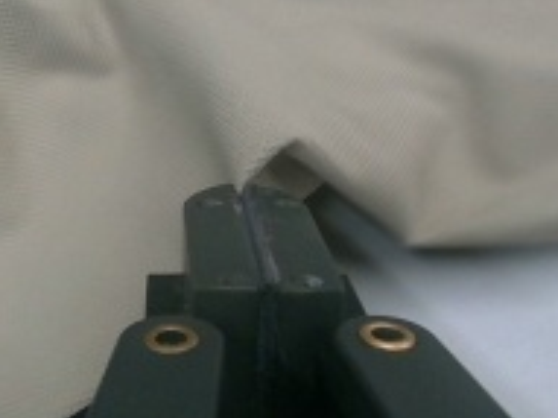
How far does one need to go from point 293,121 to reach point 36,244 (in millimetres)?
59

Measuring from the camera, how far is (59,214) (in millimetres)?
134

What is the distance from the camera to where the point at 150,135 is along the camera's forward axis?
0.144 metres

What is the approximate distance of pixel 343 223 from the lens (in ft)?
0.468

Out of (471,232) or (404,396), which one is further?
(471,232)

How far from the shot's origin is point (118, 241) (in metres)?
0.128

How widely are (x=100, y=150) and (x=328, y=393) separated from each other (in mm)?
90

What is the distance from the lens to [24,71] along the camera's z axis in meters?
0.160

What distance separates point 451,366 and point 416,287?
0.197 ft

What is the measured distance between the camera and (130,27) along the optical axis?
15.7 cm

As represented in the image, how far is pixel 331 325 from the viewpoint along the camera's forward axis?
0.266 ft

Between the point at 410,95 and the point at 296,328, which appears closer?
the point at 296,328

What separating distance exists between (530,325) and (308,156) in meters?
0.057

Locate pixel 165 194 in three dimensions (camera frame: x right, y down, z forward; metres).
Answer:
(-0.024, -0.003, 0.134)

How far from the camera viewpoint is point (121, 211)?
13.3 cm

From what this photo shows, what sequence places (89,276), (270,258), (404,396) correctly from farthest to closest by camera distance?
(89,276)
(270,258)
(404,396)

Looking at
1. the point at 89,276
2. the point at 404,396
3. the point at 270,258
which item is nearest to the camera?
the point at 404,396

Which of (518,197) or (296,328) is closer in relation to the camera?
(296,328)

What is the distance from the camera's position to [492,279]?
0.420 ft

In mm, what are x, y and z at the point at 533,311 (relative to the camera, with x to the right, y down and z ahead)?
(51, 21, 135)

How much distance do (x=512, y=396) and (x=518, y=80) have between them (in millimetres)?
74

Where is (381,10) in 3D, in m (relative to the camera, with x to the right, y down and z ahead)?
(0.027, -0.053, 0.179)

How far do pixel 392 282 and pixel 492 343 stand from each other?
2.3 centimetres
